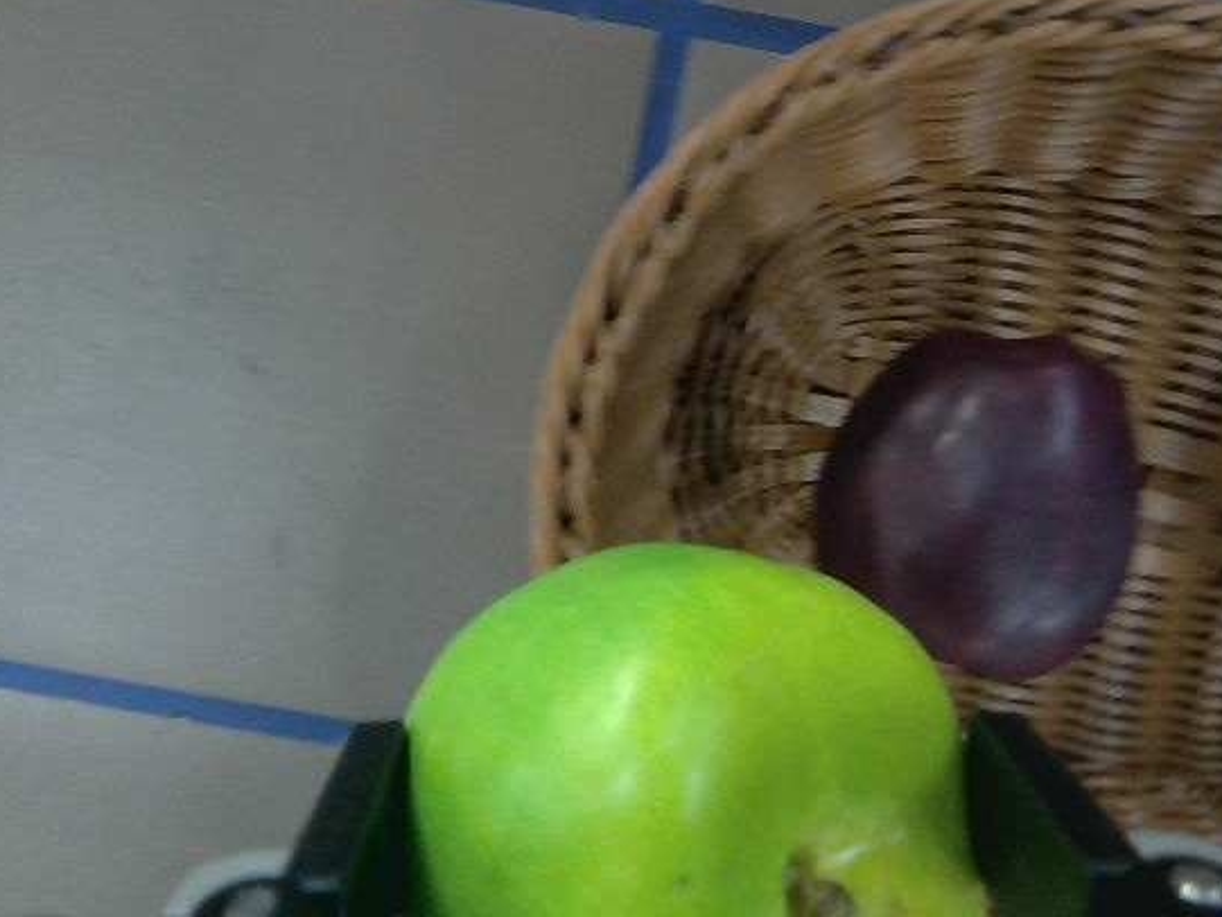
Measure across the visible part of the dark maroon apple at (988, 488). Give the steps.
Real size ≈ 7.8 cm
Opposite edges: (864, 395), (1118, 586)
Size in the image = sqrt((1118 - 864)^2 + (586 - 395)^2) = 318 px
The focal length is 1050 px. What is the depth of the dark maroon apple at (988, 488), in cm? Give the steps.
Depth = focal length * real size / size in the image = 1050 * 7.8 / 318 = 25.8 cm
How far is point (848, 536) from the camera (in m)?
0.264
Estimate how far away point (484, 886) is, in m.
0.137
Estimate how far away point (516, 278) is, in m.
0.314
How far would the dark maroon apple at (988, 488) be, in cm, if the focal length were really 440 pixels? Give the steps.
Depth = focal length * real size / size in the image = 440 * 7.8 / 318 = 10.8 cm
